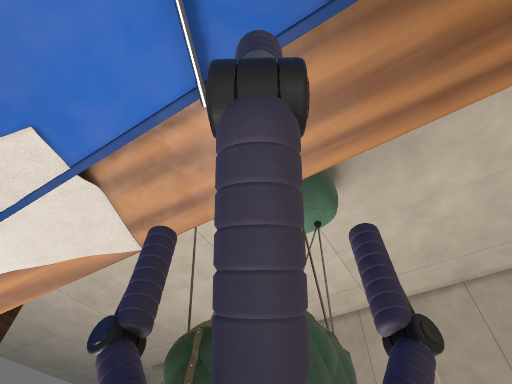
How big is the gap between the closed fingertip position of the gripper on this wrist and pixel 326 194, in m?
0.999

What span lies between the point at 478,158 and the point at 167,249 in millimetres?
1411

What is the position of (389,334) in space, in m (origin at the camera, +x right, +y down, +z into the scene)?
(0.048, 0.052, 0.116)

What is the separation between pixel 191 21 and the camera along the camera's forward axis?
0.773 ft

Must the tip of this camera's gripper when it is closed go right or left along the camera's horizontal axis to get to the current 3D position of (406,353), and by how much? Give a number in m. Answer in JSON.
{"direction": "right", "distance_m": 0.046}

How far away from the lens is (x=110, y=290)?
72.77 inches

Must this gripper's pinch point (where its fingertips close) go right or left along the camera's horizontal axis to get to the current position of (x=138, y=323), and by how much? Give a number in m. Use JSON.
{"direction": "left", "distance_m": 0.044}

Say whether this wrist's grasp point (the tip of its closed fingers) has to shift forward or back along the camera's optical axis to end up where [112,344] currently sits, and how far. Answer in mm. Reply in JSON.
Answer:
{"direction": "back", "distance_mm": 24}

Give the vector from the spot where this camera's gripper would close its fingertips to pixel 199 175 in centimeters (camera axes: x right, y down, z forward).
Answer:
(-6.4, -1.8, 21.5)

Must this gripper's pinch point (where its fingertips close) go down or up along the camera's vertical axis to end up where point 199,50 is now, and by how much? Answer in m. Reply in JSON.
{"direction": "up", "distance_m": 0.110}

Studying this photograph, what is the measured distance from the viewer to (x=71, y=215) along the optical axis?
0.389 metres

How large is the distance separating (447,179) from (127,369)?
1.449 metres

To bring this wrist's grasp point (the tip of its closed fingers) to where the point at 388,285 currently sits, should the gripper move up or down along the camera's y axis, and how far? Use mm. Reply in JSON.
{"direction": "down", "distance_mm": 35}

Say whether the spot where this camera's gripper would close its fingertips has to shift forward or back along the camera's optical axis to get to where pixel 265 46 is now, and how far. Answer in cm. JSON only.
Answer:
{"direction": "back", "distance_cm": 5.1}

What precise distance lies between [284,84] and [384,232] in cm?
158.8

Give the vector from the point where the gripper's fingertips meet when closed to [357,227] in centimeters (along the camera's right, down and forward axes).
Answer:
(4.4, 1.6, 1.3)

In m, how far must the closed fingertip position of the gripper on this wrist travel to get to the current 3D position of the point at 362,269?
0.052

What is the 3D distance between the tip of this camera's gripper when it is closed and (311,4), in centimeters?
16.8

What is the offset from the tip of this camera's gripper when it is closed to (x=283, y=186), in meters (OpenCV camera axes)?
(0.002, -0.001, -0.088)

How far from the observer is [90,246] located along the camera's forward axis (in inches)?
16.82
